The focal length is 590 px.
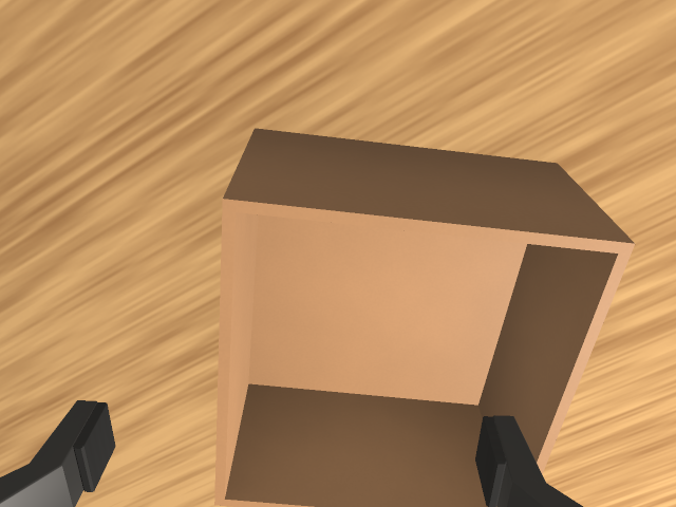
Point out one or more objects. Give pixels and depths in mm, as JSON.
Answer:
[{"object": "bin", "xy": [397, 317], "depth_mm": 205}]

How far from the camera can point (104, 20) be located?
16.2cm

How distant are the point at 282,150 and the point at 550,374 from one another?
3.83 inches

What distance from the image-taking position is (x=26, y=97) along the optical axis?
0.566 ft

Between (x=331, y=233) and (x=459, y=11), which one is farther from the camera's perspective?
(x=331, y=233)

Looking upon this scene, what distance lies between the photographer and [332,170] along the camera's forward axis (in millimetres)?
152

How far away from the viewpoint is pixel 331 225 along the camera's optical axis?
188mm

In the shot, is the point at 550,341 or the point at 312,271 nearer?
the point at 550,341

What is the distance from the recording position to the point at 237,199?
12.9cm

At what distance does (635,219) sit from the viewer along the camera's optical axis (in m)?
0.190

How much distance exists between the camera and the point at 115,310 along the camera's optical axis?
0.208m

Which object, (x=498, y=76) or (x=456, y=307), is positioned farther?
(x=456, y=307)

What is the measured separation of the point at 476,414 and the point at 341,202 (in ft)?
0.402

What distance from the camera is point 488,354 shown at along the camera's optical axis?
21.3cm

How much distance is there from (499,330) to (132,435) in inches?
5.92

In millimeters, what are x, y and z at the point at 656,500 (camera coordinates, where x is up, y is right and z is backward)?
(-107, 138, -254)

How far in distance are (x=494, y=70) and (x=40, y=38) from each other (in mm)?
129

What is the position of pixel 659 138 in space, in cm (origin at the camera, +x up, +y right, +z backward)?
(3.5, 9.8, -17.8)
